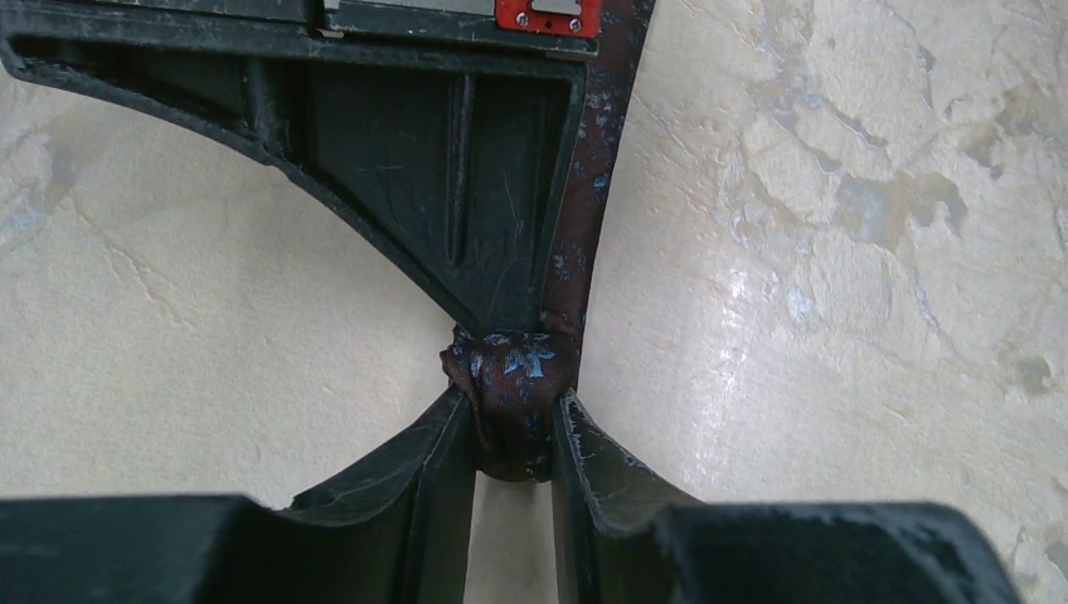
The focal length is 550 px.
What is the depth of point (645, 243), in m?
0.182
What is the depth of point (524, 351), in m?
0.141
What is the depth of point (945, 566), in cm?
3.1
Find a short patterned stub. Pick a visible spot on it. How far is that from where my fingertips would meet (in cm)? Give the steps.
Where the fingertips would meet: pixel (513, 393), depth ≈ 14.8 cm
Short patterned stub: pixel (513, 370), depth ≈ 14.0 cm
Forward = object depth − fingertip depth = 14.0 − 14.8 = -0.8 cm
Right of the fingertips ≈ 0.0 cm
Down from the fingertips ≈ -0.7 cm
Straight-line distance = √(forward² + right² + down²) = √((-0.8)² + 0.0² + (-0.7)²) = 1.1 cm
